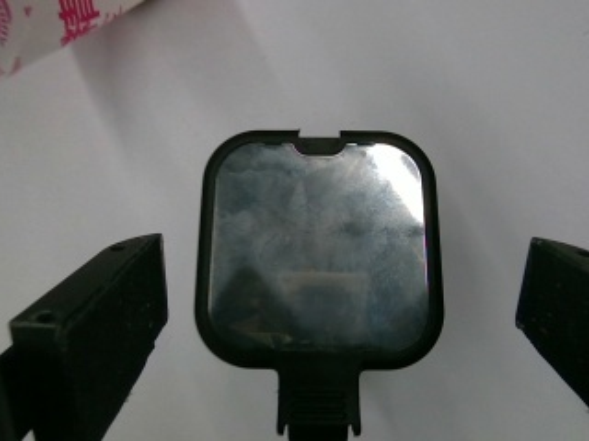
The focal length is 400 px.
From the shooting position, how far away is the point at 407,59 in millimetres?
224

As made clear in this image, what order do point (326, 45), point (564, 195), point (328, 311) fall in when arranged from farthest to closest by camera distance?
point (326, 45), point (564, 195), point (328, 311)

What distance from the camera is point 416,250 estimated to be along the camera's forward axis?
0.114m

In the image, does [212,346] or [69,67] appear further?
[69,67]

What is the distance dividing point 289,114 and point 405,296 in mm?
139

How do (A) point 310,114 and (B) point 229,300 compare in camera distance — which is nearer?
(B) point 229,300

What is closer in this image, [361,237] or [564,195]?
[361,237]

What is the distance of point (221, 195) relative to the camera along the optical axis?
0.120 meters

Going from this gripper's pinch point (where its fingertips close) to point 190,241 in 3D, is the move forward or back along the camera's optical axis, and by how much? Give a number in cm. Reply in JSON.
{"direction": "forward", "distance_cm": 9.5}

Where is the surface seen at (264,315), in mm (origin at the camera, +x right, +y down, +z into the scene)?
(-9, 27, 114)

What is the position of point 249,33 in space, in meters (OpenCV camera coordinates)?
(-0.026, -0.109, 0.232)

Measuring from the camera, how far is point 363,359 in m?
0.104

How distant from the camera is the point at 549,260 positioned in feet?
0.272

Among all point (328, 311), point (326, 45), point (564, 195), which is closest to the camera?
point (328, 311)

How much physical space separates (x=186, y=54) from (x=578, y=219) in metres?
0.230

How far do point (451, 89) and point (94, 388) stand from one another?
0.717ft

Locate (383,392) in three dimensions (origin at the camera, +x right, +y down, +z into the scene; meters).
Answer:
(0.042, 0.081, 0.188)

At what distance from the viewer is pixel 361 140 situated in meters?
0.121

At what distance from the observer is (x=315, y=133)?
21.7 centimetres

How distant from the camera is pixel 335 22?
0.231m

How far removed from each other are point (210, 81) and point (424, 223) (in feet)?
0.528

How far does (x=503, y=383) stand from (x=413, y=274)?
0.115m

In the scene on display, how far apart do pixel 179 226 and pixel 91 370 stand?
14.6 centimetres

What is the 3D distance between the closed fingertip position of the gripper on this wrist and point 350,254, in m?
0.006

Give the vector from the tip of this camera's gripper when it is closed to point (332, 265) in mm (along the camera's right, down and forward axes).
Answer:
(0, 4, 3)

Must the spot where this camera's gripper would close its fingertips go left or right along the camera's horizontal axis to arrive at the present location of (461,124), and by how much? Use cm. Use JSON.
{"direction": "right", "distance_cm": 7.9}

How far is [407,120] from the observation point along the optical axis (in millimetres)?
216
